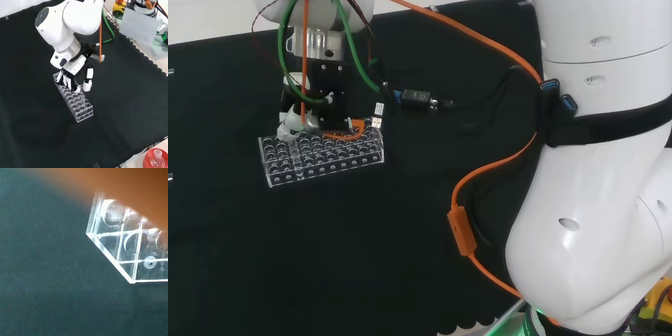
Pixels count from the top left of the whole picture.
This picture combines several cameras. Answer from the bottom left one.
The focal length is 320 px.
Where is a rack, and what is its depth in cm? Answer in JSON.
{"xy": [129, 254], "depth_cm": 25.9}
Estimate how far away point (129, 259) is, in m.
0.26
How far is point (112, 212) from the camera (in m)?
0.23
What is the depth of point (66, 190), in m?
0.34
